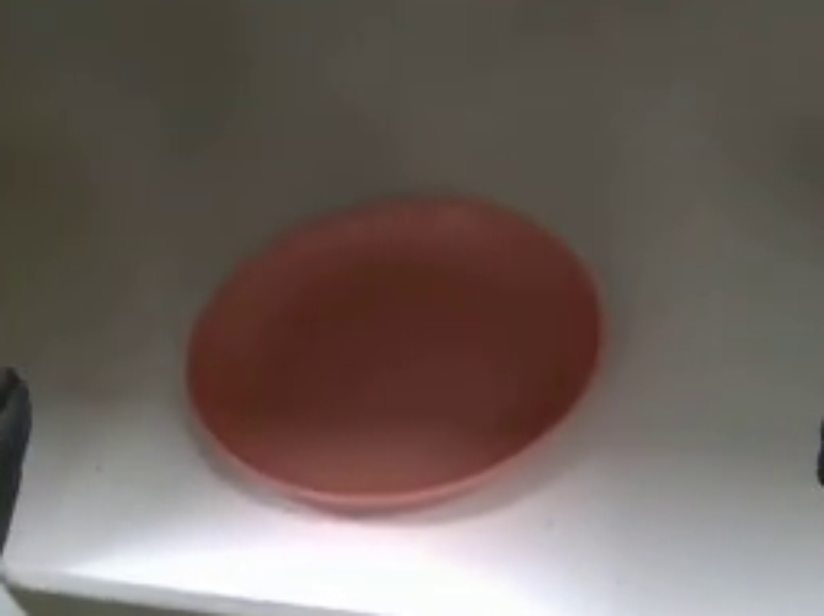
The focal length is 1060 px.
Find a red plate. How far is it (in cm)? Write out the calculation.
Pixel: (397, 349)
Opposite edges: (234, 460), (557, 237)
Size in the image = sqrt((557 - 234)^2 + (460 - 237)^2) = 393 px
Real size ≈ 15.0 cm
Depth = focal length * real size / size in the image = 1060 * 15.0 / 393 = 40.5 cm
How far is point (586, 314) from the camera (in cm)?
37.8
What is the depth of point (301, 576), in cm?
36.1
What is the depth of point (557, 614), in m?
0.34
